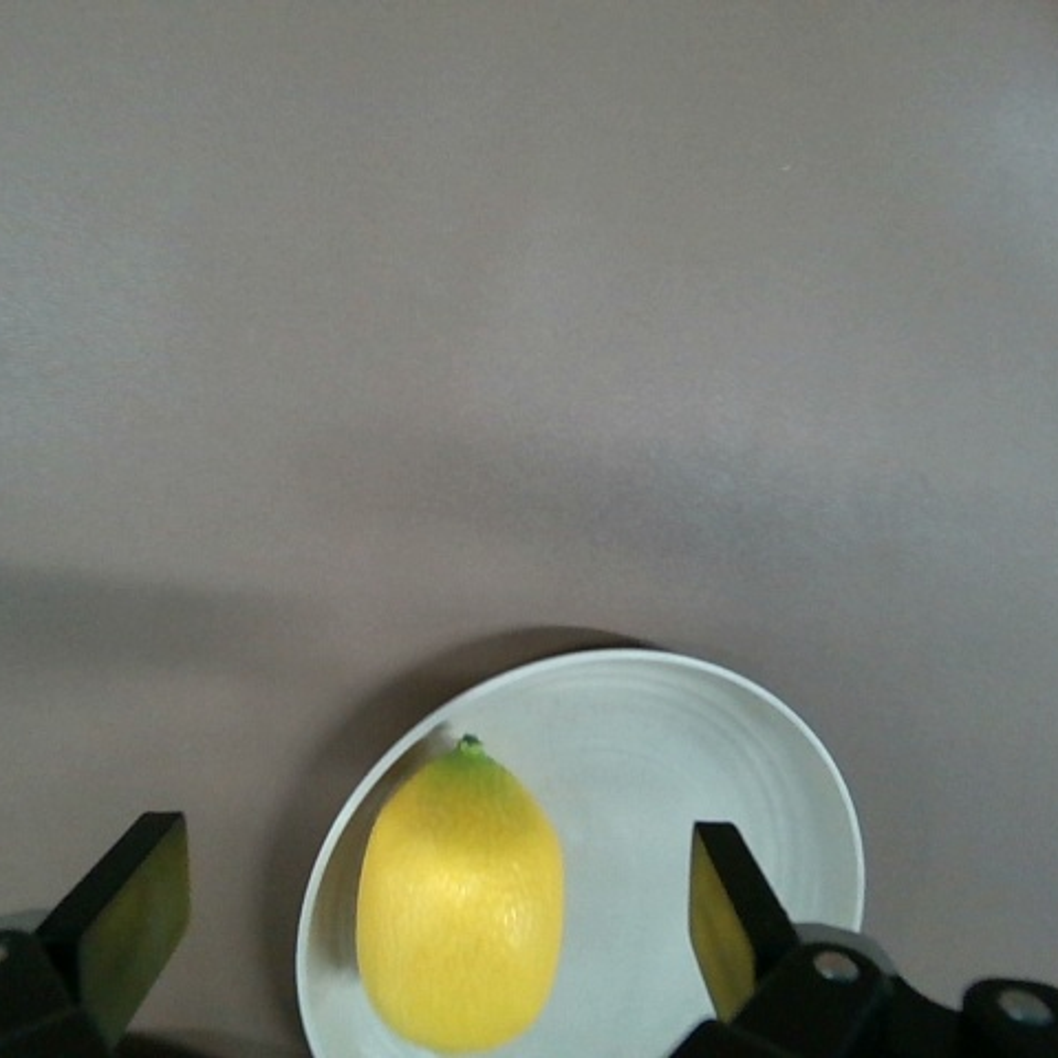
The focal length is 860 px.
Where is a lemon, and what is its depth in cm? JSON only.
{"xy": [461, 898], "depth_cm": 23.2}
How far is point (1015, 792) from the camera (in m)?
0.343
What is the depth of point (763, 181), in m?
0.282
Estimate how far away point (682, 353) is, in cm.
28.5
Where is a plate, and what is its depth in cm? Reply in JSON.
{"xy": [708, 750], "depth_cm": 29.7}
